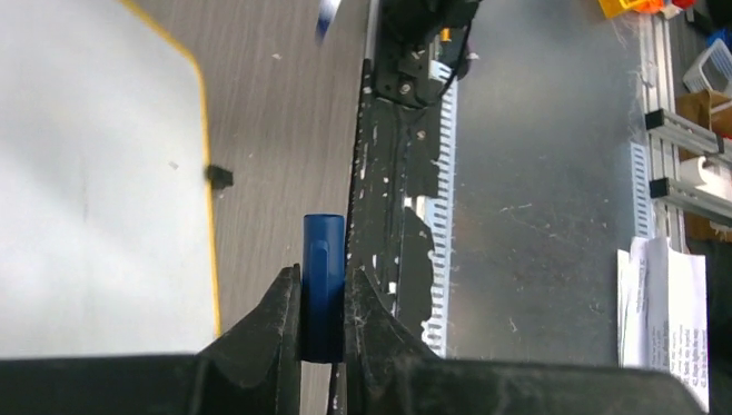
The range offset of point (715, 37) beyond point (433, 65) is 230.7cm.
Seen from the camera, of point (374, 235) and point (434, 80) the further one is point (434, 80).
Going straight from point (374, 235) to point (29, 276) covers 34.1cm.
For point (348, 293) versus point (456, 225), closer to the camera is point (348, 293).
The estimated depth of point (29, 276) from the camera is 19.7cm.
Going straight from point (348, 293) to point (456, 225) covers 45.3cm.
